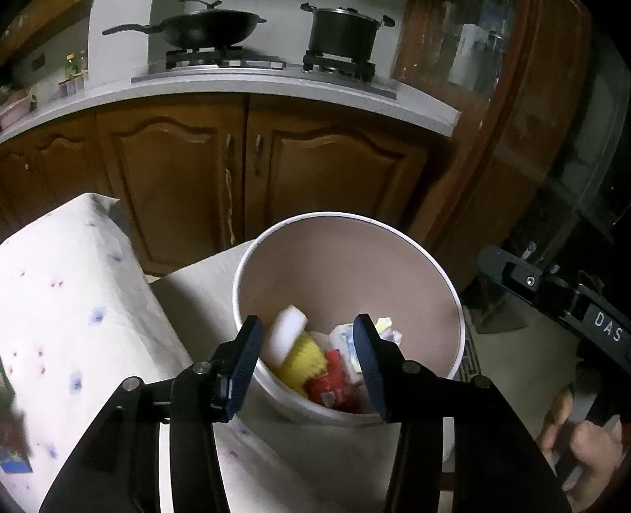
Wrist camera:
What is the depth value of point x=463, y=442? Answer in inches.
It's about 2.0in away.
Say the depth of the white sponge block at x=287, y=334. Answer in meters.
That's 0.254m.
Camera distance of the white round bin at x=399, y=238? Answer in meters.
The depth is 0.263m.
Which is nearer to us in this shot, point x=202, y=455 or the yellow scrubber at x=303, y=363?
Point x=202, y=455 is closer to the camera.
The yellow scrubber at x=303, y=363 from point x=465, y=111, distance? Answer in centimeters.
I'd say 66.2cm.
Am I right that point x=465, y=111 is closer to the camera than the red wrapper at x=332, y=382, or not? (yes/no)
No.
